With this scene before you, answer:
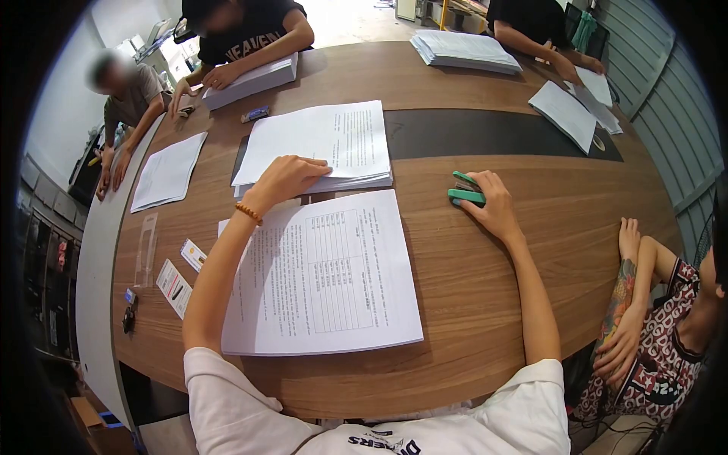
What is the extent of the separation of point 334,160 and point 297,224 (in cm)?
14.8

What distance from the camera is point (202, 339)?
0.20 meters

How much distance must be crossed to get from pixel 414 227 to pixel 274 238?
0.22 m

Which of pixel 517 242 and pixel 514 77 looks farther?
pixel 514 77

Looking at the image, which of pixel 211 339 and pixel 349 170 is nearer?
pixel 211 339

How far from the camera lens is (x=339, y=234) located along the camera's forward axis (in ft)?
1.05

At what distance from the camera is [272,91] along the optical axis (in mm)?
534

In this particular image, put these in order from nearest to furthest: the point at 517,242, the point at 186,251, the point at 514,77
the point at 517,242, the point at 186,251, the point at 514,77

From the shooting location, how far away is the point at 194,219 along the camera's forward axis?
396 millimetres

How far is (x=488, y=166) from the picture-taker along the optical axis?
0.40 m

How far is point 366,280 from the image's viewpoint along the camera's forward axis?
297 millimetres

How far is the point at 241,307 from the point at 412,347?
0.25 meters

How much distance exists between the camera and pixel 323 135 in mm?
438

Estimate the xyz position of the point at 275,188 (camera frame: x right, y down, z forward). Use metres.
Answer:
(-0.137, -0.059, 0.304)

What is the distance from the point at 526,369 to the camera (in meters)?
0.24

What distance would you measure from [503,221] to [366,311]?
0.25 metres

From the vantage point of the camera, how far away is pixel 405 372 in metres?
0.29

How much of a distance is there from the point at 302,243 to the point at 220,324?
163mm

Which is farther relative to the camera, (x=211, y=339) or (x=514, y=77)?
(x=514, y=77)

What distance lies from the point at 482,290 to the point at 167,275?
61.1cm

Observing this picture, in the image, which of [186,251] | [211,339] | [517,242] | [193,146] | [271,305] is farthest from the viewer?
[193,146]

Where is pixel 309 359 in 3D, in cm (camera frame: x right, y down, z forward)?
(-9.5, 19.2, 30.2)

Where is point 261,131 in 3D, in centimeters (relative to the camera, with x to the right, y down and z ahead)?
(-25.4, -22.3, 45.2)
